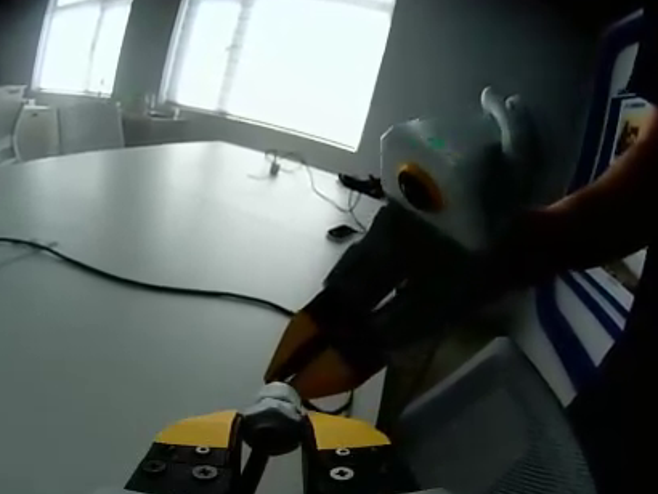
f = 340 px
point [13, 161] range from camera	65.1 in
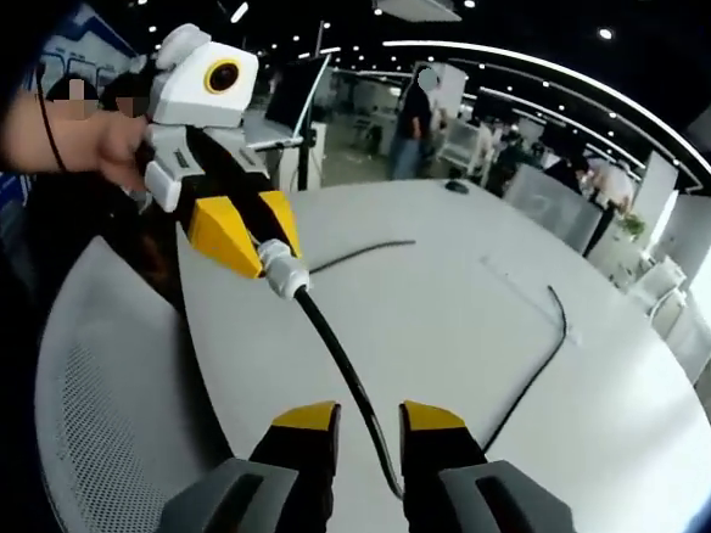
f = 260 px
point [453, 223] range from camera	26.9 in
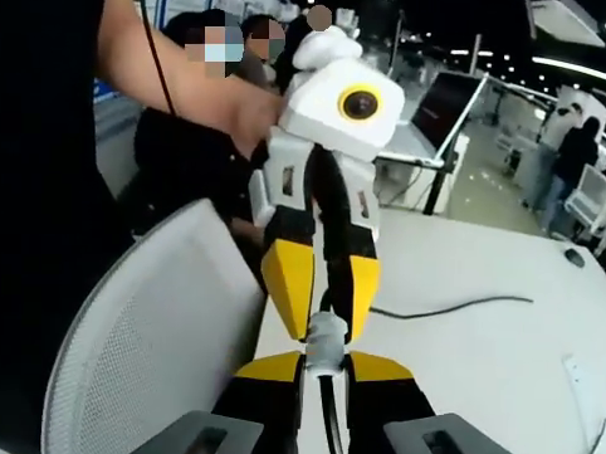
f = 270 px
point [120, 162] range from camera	47.1 in
